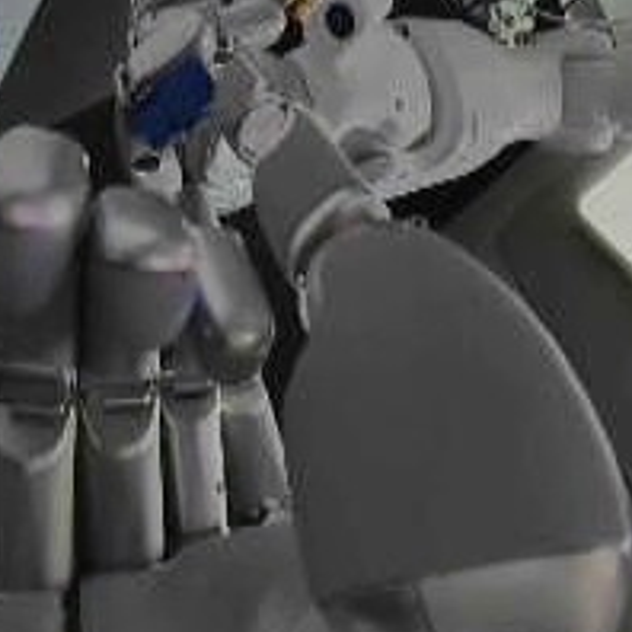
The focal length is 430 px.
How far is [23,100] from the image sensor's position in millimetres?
338

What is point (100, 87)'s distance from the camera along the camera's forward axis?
0.52m

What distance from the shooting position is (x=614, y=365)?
5.149 ft

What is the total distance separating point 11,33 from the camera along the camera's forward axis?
236mm

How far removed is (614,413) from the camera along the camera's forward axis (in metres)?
1.49

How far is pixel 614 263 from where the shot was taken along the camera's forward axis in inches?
68.87

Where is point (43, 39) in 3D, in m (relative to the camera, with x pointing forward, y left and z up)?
(0.291, 0.235, 0.187)

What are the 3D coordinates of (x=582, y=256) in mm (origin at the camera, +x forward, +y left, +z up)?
(1916, -1341, 216)

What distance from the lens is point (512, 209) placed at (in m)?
2.43

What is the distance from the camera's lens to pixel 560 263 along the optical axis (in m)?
2.00

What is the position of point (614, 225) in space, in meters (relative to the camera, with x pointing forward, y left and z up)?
(1.812, -1.479, 0.332)

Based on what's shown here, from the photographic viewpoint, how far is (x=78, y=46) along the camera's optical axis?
0.36 metres
